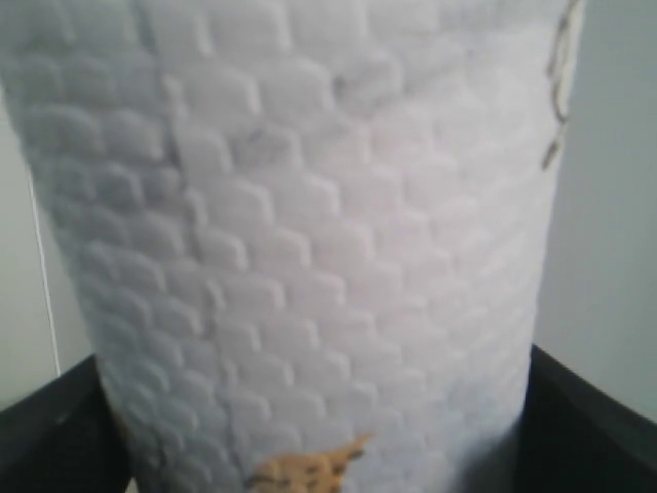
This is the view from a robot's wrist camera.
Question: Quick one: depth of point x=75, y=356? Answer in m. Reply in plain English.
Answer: In camera coordinates, point x=75, y=356 has a depth of 0.859m.

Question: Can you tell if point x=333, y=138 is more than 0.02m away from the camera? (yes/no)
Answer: Yes.

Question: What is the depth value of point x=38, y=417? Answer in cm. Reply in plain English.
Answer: The distance from the camera to point x=38, y=417 is 6.9cm.

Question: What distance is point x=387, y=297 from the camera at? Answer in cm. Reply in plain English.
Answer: Point x=387, y=297 has a depth from the camera of 6.0cm.

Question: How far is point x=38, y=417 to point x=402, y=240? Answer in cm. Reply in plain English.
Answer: The real-world distance between point x=38, y=417 and point x=402, y=240 is approximately 5.4cm.

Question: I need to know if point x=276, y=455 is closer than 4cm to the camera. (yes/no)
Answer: No.

